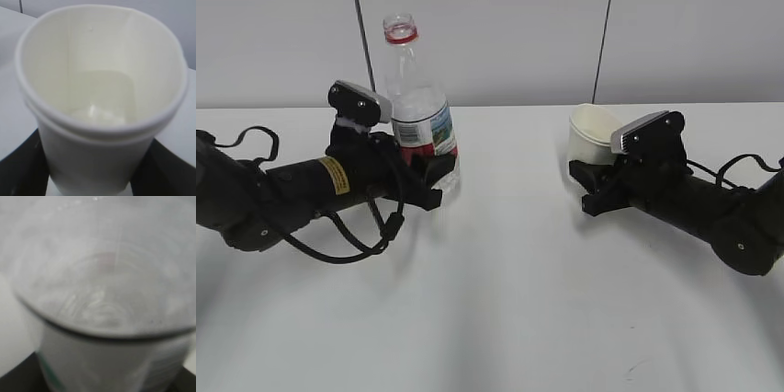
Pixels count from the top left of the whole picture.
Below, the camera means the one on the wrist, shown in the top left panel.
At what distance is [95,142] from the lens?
62mm

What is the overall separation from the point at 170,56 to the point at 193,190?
5.0 cm

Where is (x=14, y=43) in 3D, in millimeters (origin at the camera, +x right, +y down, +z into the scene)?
(-138, -89, 323)

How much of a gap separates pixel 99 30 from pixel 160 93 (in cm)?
4.2

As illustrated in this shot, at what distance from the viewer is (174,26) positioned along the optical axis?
0.310 metres

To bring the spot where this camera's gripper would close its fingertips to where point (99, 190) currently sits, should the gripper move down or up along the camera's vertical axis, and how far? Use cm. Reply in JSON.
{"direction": "down", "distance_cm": 2.2}

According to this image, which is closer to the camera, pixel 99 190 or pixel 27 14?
pixel 99 190

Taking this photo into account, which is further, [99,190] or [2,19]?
[2,19]

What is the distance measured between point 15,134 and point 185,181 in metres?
0.158

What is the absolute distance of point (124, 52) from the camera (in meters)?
0.103

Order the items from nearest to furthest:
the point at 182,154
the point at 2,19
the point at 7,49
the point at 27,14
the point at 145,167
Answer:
the point at 145,167 < the point at 182,154 < the point at 7,49 < the point at 2,19 < the point at 27,14

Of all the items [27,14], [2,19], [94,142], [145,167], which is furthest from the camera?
[27,14]

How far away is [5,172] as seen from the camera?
69 millimetres

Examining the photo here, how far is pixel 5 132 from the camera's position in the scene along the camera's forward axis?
0.186m

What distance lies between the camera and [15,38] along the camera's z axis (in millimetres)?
338

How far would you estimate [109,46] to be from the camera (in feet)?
0.340

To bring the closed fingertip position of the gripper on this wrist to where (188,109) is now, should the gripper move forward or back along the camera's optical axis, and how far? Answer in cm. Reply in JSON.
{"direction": "forward", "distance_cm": 10.6}

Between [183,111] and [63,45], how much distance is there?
0.567 feet

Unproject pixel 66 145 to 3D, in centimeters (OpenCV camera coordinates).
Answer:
(-1.1, 1.6, 6.8)

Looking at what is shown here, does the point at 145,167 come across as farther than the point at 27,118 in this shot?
No

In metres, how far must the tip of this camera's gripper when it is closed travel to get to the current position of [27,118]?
0.102

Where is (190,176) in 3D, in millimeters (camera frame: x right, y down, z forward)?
(30, 25, 67)

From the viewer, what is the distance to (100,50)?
0.347 ft

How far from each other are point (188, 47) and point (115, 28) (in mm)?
261

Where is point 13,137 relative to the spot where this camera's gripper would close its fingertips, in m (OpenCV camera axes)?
(-0.071, 0.014, 0.060)

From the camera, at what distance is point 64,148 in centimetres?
7.0

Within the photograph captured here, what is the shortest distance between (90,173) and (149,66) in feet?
0.178
